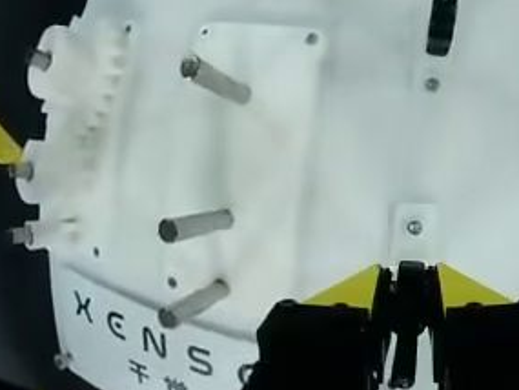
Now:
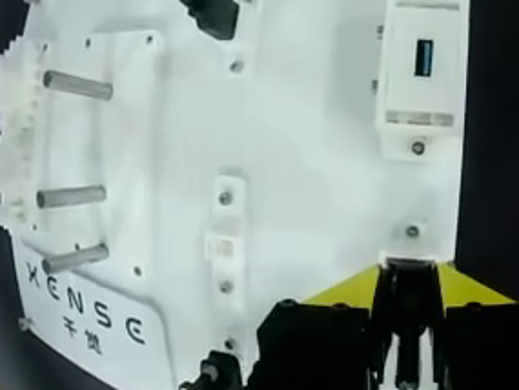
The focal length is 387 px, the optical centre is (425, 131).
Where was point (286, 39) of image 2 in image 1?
[482, 63]
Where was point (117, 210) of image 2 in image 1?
[252, 240]
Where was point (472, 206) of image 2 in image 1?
out of view
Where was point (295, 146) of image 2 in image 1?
[495, 171]
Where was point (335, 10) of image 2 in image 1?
out of view
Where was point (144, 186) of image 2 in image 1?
[293, 210]
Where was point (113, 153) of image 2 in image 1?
[245, 169]
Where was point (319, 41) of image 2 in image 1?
[516, 69]
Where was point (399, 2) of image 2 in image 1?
out of view
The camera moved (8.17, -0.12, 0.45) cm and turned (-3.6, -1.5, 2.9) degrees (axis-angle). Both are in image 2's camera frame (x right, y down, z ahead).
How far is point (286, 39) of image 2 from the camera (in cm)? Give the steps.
In image 1: (482, 63)
Lens distortion: too large to triangulate
Depth ≈ 14.7 cm
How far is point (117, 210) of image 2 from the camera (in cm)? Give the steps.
In image 1: (252, 240)
Lens distortion: too large to triangulate
Depth ≈ 13.8 cm
